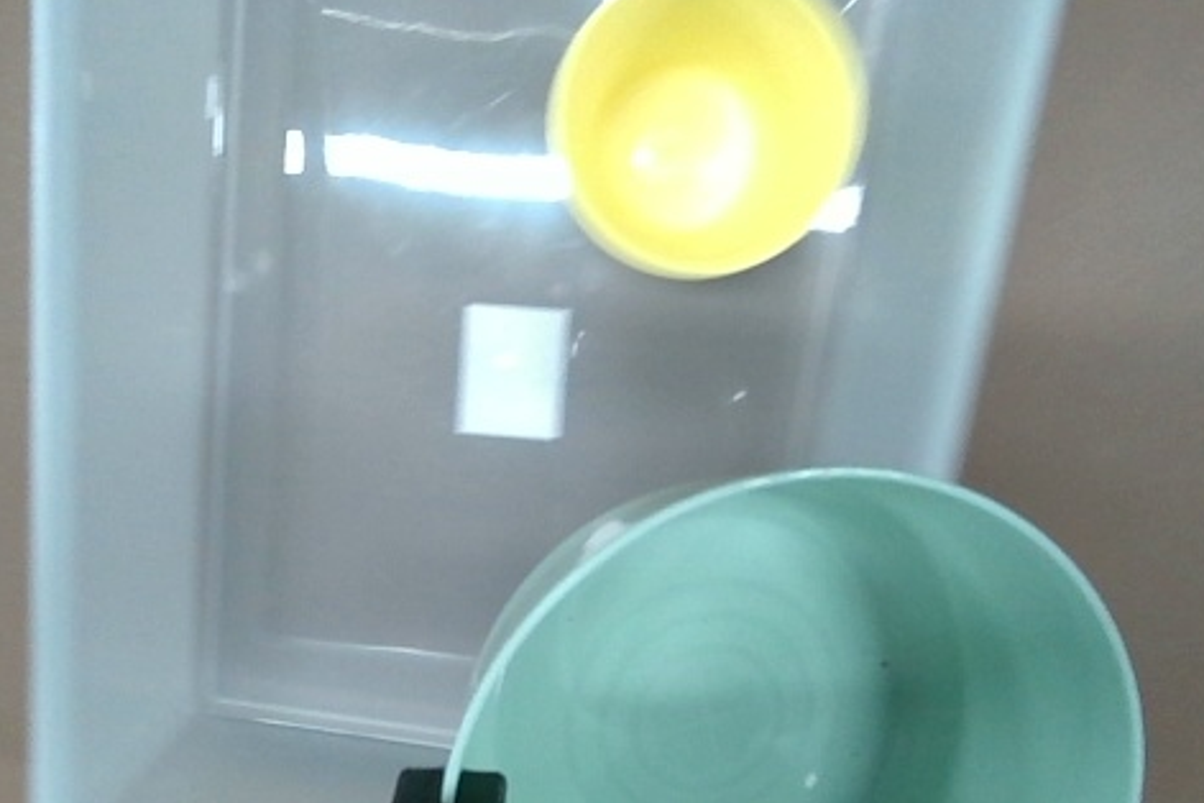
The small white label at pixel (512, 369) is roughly 38 mm across.
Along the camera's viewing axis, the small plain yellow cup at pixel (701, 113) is 323 mm out.
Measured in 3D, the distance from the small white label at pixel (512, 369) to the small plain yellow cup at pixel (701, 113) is 105 mm.
